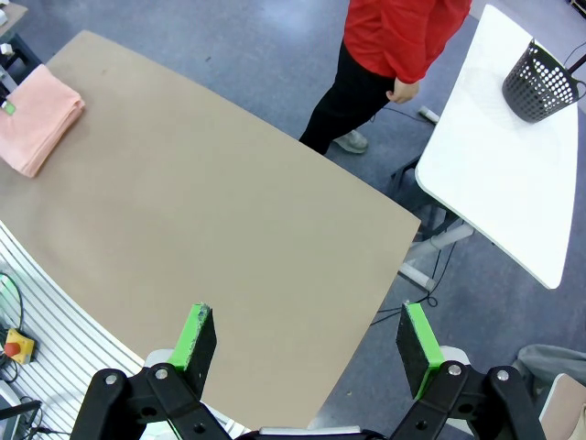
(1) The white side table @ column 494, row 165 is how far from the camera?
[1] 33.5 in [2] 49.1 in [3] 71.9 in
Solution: 1
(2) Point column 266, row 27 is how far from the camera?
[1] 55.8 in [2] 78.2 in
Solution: 2
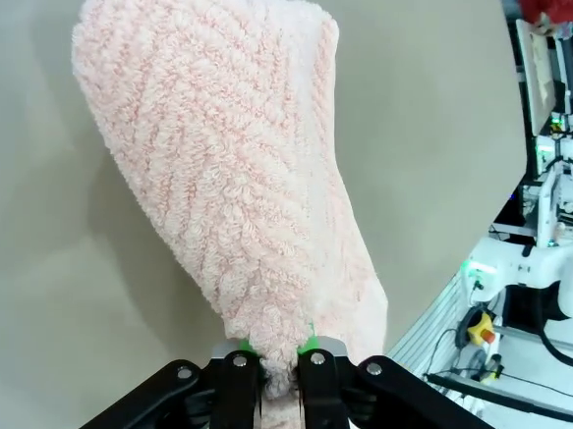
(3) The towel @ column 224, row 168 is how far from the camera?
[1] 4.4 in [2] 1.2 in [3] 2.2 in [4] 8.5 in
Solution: 1
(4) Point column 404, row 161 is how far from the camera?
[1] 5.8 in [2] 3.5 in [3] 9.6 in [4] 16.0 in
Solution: 4
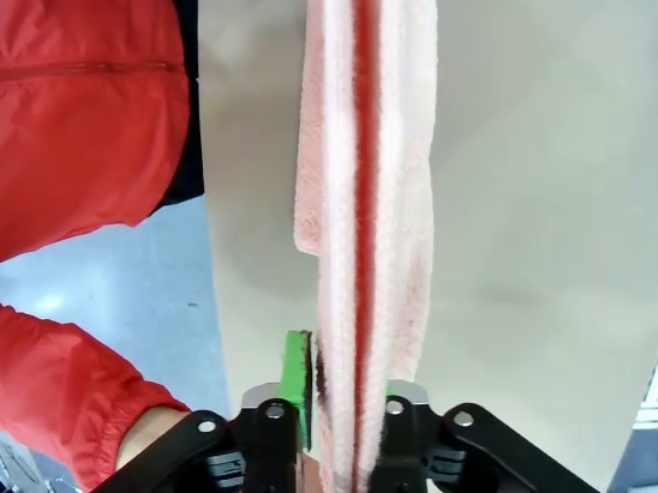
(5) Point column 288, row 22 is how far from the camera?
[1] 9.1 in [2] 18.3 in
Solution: 2
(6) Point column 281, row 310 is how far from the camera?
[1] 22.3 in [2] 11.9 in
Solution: 1
